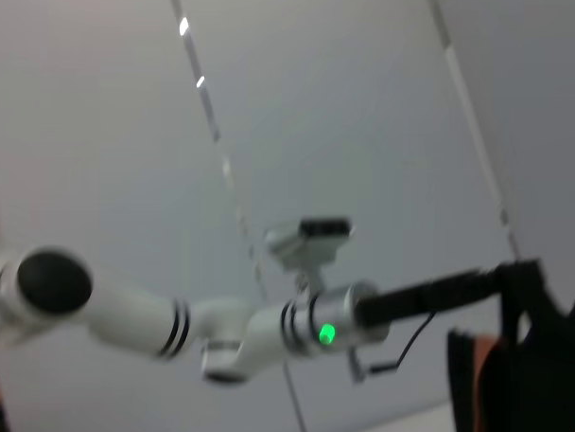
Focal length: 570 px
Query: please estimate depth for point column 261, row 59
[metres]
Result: 0.926 m
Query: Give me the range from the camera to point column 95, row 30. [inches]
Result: 35.2 in
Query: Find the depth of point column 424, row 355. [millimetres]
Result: 912 mm
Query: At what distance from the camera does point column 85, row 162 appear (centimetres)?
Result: 86.8 cm
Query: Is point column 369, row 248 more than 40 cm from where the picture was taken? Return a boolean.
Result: true
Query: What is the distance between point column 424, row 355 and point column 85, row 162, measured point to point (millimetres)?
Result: 604 mm
